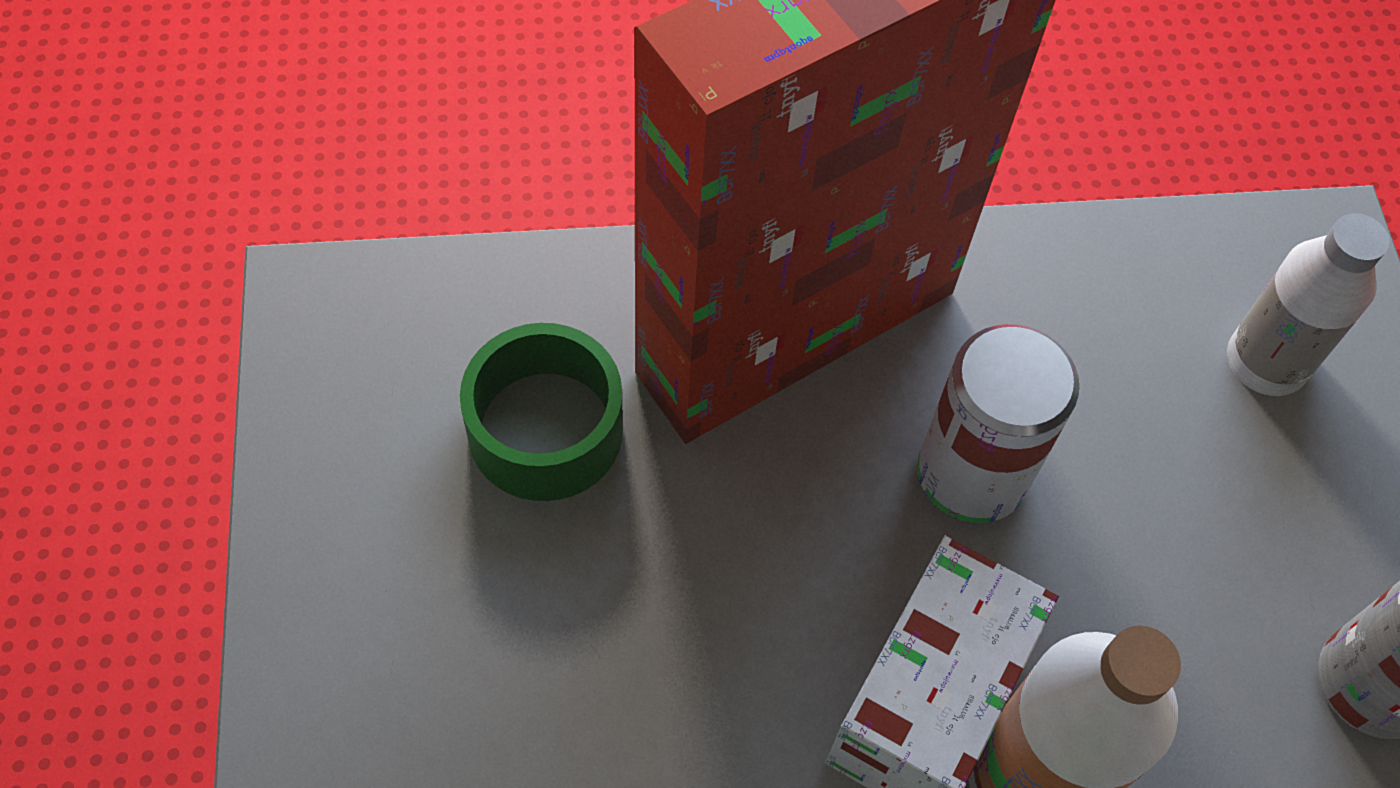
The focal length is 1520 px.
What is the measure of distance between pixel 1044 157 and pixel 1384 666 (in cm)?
110.9

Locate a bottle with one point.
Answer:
(1087, 715)

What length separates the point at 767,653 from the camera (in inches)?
33.09

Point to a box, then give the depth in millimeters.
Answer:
[807,180], 720 millimeters

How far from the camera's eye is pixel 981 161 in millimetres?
817

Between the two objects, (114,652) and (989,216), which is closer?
(989,216)

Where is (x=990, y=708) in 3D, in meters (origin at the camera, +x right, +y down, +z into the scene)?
(0.144, 0.156, 0.754)

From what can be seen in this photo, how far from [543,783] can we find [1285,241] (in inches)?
22.78

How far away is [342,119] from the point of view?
178.8cm

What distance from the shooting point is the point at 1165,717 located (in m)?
0.663

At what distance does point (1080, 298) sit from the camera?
955mm

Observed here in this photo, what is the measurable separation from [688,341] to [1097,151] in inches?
45.21

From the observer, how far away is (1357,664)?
79.6 centimetres

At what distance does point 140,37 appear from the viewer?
1833mm

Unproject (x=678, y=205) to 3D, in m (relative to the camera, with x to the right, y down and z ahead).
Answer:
(-0.010, -0.087, 0.706)

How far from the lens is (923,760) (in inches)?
29.16

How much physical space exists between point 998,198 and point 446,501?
1060 mm

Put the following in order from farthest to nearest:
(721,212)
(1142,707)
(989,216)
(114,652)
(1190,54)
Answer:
(1190,54) > (114,652) > (989,216) > (721,212) > (1142,707)

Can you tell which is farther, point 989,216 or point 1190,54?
point 1190,54
